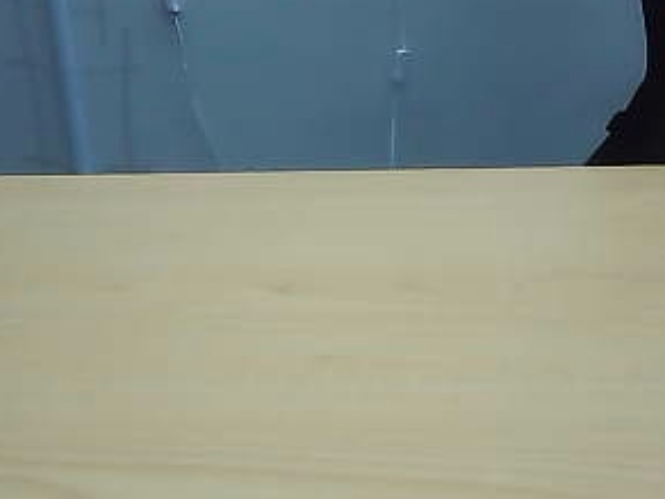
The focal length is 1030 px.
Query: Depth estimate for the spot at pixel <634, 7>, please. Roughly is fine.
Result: about 192 cm
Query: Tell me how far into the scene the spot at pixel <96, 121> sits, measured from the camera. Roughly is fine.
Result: about 209 cm
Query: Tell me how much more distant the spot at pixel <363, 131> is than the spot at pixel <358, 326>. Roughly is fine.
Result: about 152 cm
